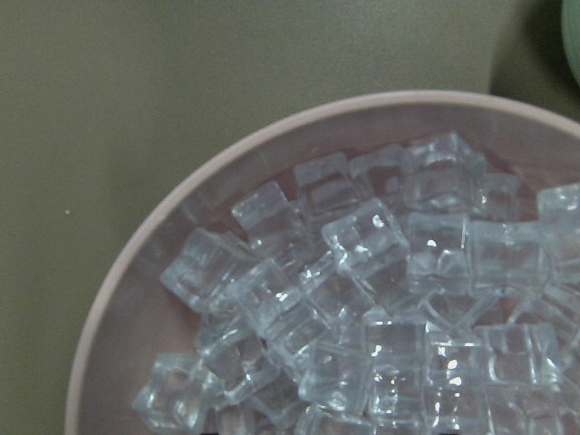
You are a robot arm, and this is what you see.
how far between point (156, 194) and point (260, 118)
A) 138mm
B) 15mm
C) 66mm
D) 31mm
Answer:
C
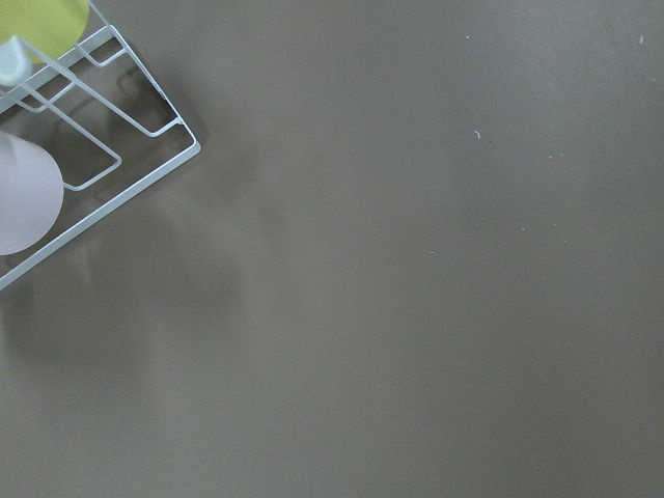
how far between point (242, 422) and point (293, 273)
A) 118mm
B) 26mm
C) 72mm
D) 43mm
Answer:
A
